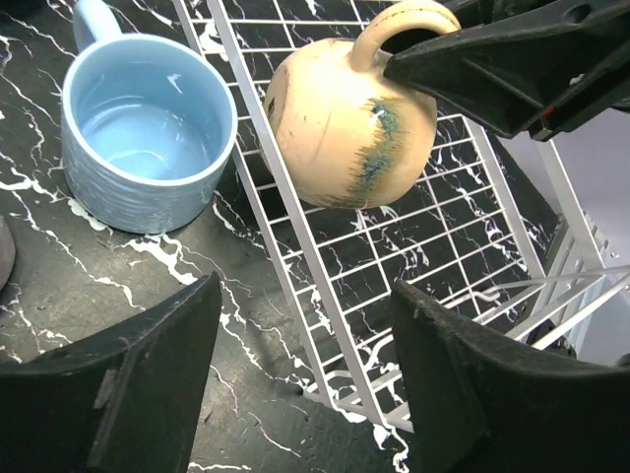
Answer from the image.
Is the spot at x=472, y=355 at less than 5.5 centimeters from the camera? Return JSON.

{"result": false}

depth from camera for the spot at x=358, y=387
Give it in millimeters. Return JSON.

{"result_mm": 209}

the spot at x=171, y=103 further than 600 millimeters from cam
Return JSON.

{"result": false}

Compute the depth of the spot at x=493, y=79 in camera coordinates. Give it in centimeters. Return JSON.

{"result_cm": 18.6}

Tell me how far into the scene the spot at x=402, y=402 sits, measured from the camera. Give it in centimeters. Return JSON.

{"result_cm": 10.6}

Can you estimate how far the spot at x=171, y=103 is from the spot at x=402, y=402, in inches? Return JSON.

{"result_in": 9.7}

